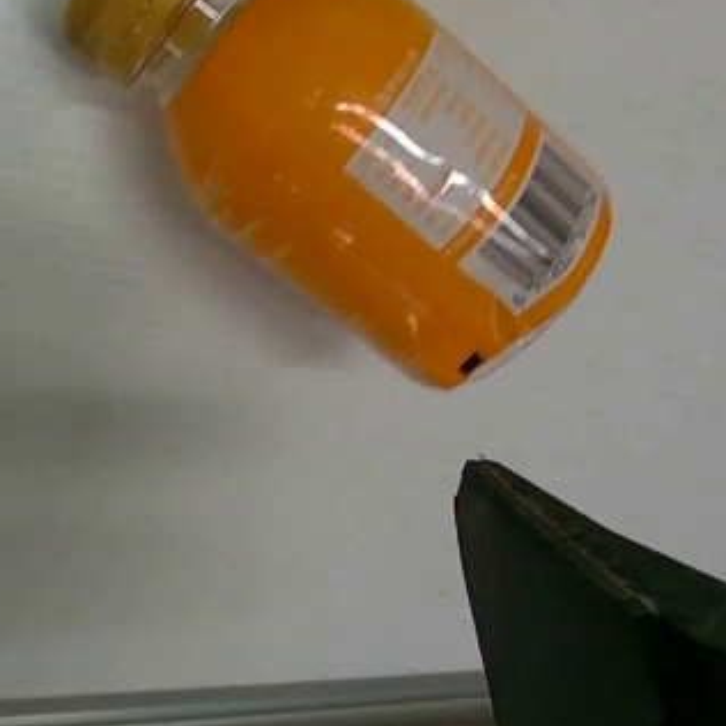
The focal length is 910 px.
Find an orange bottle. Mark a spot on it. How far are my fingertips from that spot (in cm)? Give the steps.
Where the fingertips would meet: at (205, 477), depth ~ 14.9 cm
Orange bottle: at (350, 143), depth ~ 16.8 cm
Ahead = object depth - fingertip depth = 16.8 - 14.9 = 1.9 cm
Right of the fingertips ~ 2.6 cm
Down from the fingertips ~ -6.0 cm
Distance = sqrt(ahead**2 + right**2 + down**2) = sqrt(1.9**2 + 2.6**2 + (-6.0)**2) = 6.8 cm
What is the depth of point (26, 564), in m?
0.253
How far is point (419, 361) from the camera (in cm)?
19.5
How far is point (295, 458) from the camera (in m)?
0.270
